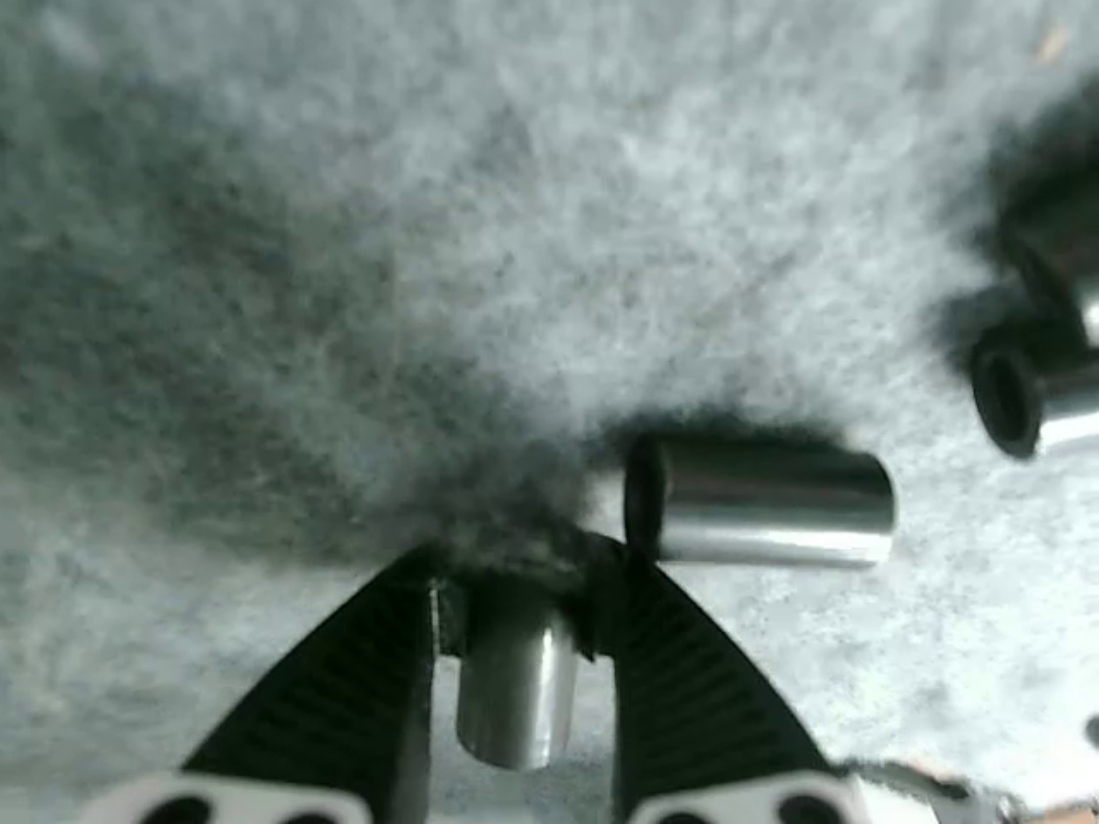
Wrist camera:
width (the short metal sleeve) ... 1.7 cm.
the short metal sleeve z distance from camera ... 11.0 cm.
